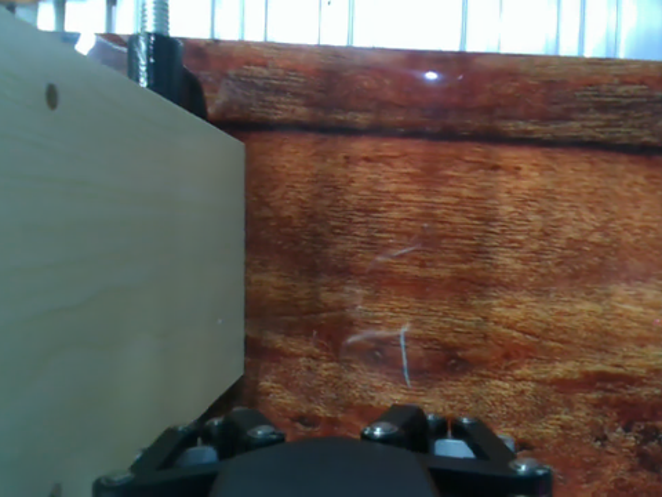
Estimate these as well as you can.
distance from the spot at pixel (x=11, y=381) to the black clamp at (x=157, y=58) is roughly 8.0 in
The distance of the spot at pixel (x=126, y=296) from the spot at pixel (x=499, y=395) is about 11.3 in.
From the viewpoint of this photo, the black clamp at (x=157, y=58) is 13.0 in away.
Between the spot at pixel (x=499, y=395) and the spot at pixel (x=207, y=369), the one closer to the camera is the spot at pixel (x=207, y=369).
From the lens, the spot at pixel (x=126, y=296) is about 10.2 in away.
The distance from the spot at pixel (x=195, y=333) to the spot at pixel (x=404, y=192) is 7.2 in.
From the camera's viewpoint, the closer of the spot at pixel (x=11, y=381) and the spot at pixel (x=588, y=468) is the spot at pixel (x=11, y=381).
